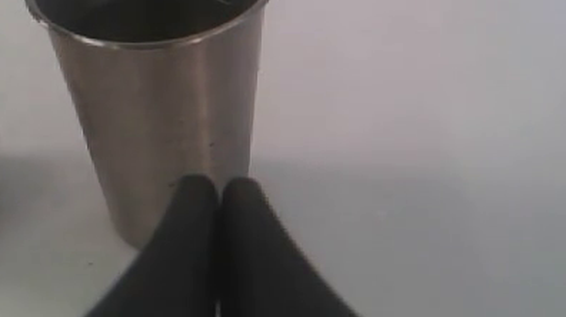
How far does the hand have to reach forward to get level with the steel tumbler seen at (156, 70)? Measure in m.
0.106 m

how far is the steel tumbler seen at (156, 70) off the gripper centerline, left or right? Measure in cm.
1.7 cm left

